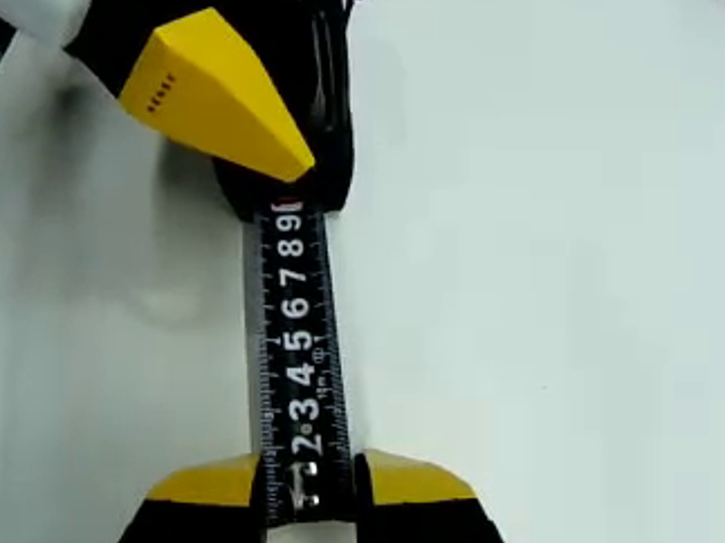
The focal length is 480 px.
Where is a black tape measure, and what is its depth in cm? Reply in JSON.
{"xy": [306, 449], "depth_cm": 11.3}
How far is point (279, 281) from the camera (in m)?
0.14
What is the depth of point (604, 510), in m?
0.11
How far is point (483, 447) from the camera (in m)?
0.12
